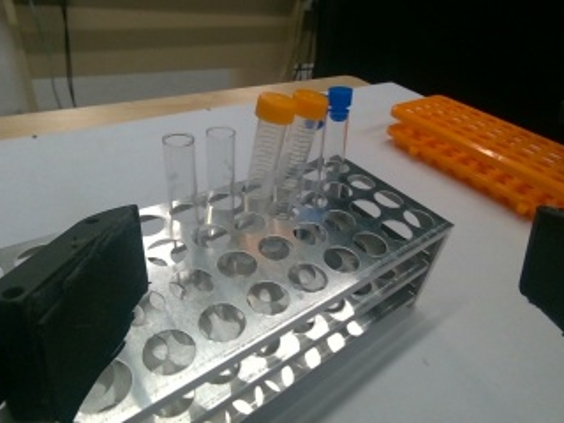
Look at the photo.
Q: What depth does the camera see point (427, 87) at?
[A] 64.1 cm [B] 44.6 cm [C] 132.7 cm [D] 92.3 cm
A: [C]
Q: By how much does the camera's distance to point (360, 226) exceed its distance to point (155, 252)?
[A] 7.5 cm [B] 3.6 cm
A: [B]
Q: Camera distance of point (439, 180)?
[A] 43.7 cm [B] 62.9 cm
A: [A]
Q: closer one? point (131, 115) / point (383, 240)
[A] point (383, 240) [B] point (131, 115)
A: [A]
Q: Find the depth of point (549, 383).
[A] 23.7 cm [B] 11.7 cm
A: [A]
Q: Can you estimate how far point (383, 240) is from point (360, 226)?
[A] 2.6 cm [B] 1.6 cm [C] 4.3 cm
A: [B]
Q: What distance is there between point (549, 383) and point (155, 252)?
[A] 6.3 cm [B] 25.3 cm [C] 12.6 cm
A: [B]
